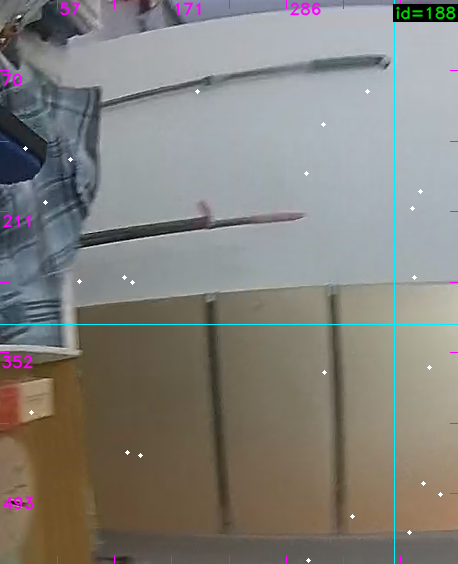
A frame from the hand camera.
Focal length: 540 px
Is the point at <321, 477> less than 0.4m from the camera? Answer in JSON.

{"answer": false}

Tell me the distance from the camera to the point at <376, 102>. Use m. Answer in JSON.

{"answer_m": 1.56}

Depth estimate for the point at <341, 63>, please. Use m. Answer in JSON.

{"answer_m": 1.57}

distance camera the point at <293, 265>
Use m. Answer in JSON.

{"answer_m": 1.59}

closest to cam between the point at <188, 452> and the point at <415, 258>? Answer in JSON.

{"answer": "point at <188, 452>"}

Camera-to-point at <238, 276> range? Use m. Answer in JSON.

{"answer_m": 1.62}

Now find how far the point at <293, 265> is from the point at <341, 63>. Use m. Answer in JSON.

{"answer_m": 0.67}

